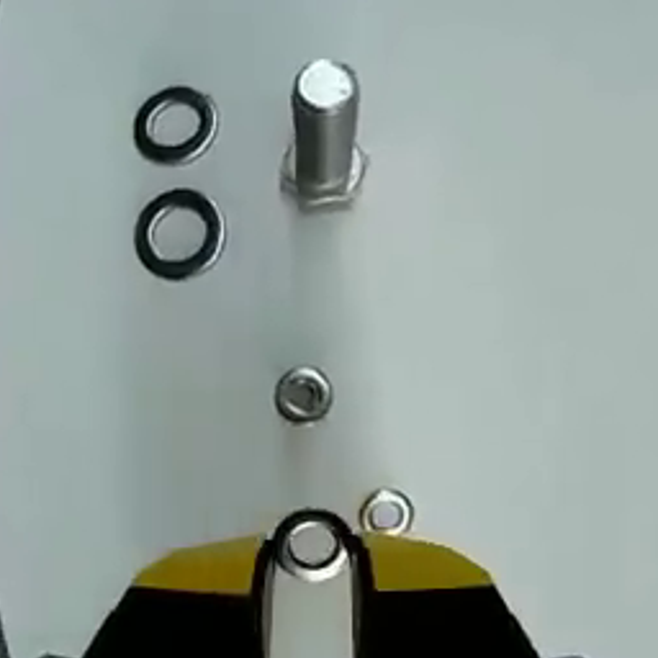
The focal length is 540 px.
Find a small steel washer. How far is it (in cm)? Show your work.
Pixel: (183, 199)
Opposite edges: (134, 233), (222, 233)
Size in the image = 222 - 134 = 88 px
Physical size ≈ 3.5 cm
Depth = focal length · physical size / size in the image = 540 · 3.5 / 88 = 21.5 cm
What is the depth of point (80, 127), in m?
0.217
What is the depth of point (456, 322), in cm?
19.3
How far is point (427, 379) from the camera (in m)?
0.189
